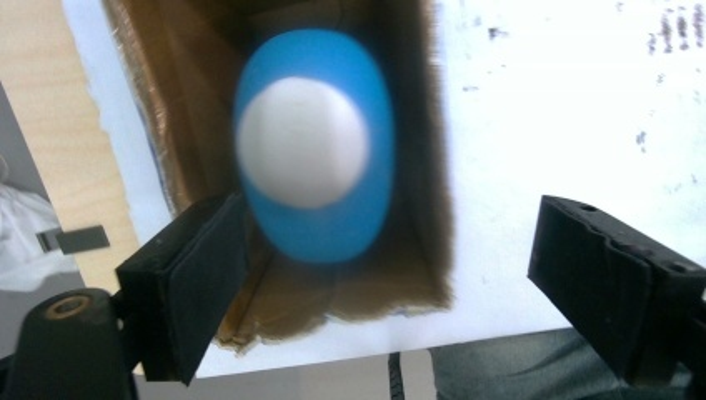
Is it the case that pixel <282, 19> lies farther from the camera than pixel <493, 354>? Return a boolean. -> false
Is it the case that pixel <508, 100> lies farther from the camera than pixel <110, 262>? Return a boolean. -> false
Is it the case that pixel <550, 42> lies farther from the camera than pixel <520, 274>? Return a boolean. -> false
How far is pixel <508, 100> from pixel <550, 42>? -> Somewhere around 49 millimeters.
